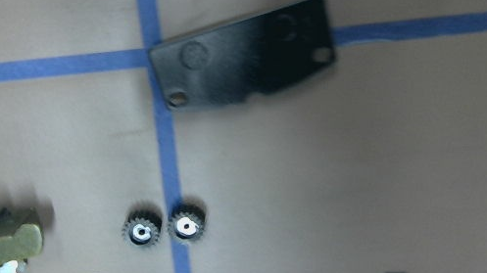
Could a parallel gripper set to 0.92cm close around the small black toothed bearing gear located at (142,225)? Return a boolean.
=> False
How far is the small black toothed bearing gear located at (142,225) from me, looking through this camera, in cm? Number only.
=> 25.8
